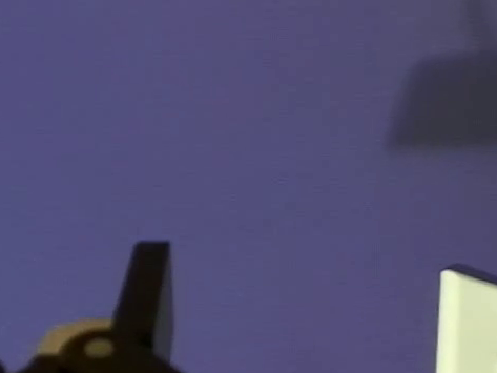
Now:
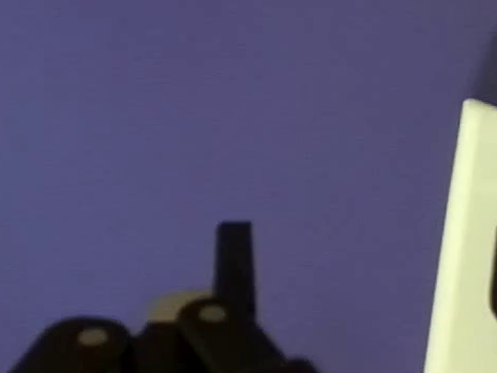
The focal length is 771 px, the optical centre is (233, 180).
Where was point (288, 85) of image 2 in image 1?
[276, 260]
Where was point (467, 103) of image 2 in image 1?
[444, 274]
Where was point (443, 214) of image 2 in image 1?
out of view
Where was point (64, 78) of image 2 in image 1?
[56, 258]
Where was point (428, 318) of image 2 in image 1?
out of view
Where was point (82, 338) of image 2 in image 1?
on the gripper
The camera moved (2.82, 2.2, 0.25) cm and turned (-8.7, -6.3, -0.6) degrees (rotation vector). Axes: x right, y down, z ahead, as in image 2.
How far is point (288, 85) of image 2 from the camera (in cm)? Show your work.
In image 1: (276, 260)
Lens distortion: small
With the camera's turn undone = (276, 260) rotated by (8.7, 6.3, 0.6) degrees = (361, 144)
Shift in x = 361 - 288 = 73 px
Pixels from centre = 361 - 233 = 128 px
Depth = (focal length * move right - pixels from centre * move ahead) / shift = (771 * 2.82 - 128 * 0.25) / 73 = (2174.22 - 32) / 73 = 2142.22 / 73 = 29.3 cm
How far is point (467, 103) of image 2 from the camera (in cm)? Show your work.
In image 1: (444, 274)
Lens distortion: small
With the camera's turn undone = (444, 274) rotated by (8.7, 6.3, 0.6) degrees = (536, 160)
Shift in x = 536 - 467 = 69 px
Pixels from centre = 536 - 233 = 303 px
Depth = (focal length * move right - pixels from centre * move ahead) / shift = (771 * 2.82 - 303 * 0.25) / 69 = (2174.22 - 75.75) / 69 = 2098.47 / 69 = 30.4 cm
